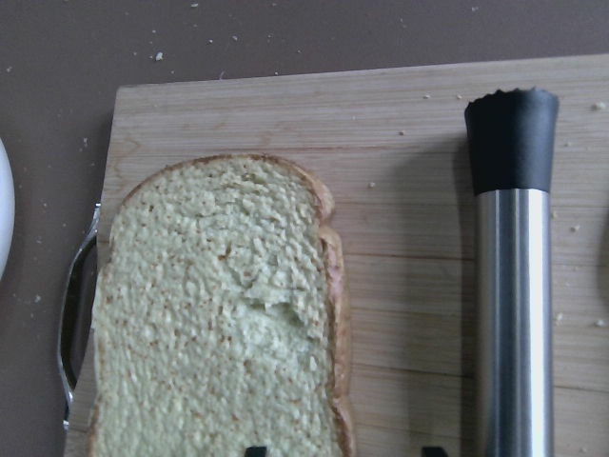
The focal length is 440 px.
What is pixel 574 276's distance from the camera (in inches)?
6.58

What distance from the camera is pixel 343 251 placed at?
0.190 meters

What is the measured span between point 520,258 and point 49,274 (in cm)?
23.9

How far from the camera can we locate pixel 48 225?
0.836 ft

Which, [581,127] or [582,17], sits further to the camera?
[582,17]

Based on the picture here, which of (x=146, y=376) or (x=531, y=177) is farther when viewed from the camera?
(x=146, y=376)

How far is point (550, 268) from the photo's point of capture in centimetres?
15.2

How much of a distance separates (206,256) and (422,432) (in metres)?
0.111

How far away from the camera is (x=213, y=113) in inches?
8.62

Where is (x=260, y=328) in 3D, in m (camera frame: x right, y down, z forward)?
(-0.018, 0.040, 0.175)

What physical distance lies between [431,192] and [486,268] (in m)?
0.043

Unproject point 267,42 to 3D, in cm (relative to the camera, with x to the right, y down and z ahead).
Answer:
(-2.0, -10.0, 23.8)

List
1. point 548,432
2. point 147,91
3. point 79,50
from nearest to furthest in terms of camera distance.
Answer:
point 548,432 < point 147,91 < point 79,50

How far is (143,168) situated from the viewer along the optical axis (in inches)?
8.80

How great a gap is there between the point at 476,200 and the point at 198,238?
0.112m

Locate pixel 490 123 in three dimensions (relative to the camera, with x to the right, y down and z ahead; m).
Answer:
(0.066, -0.037, 0.157)

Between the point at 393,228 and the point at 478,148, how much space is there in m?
0.047

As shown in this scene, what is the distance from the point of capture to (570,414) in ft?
0.528

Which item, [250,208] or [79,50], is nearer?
[250,208]

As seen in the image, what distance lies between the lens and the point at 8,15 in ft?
0.975

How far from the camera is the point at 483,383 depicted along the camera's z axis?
15.3 centimetres

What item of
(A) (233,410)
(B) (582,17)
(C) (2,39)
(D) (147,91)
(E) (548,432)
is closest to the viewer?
(E) (548,432)
